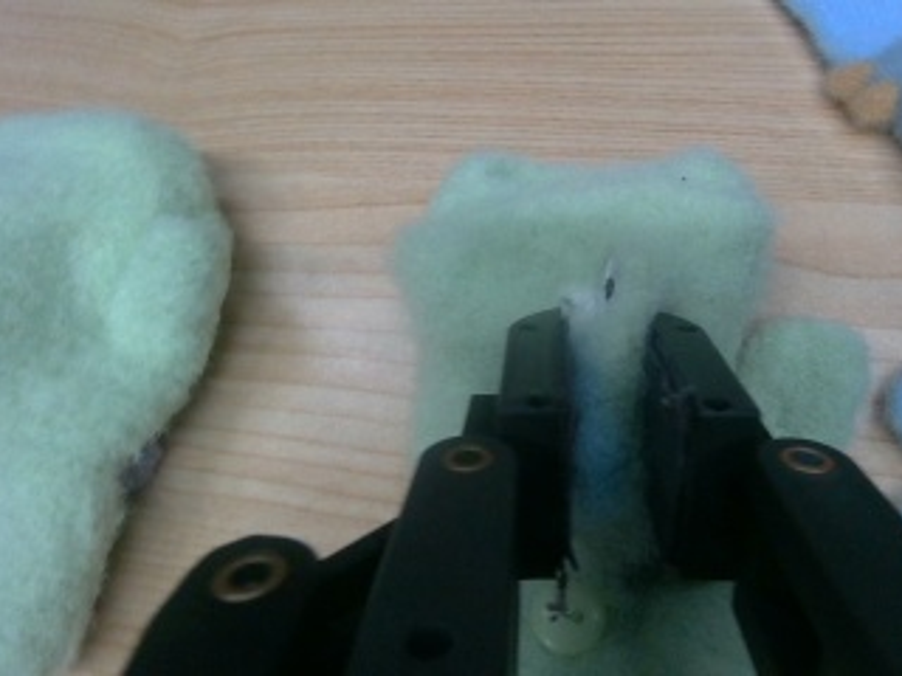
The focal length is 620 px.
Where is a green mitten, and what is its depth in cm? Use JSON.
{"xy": [85, 235], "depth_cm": 12.1}
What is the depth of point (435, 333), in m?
0.10
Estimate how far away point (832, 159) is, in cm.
14.3
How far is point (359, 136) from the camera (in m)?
0.16
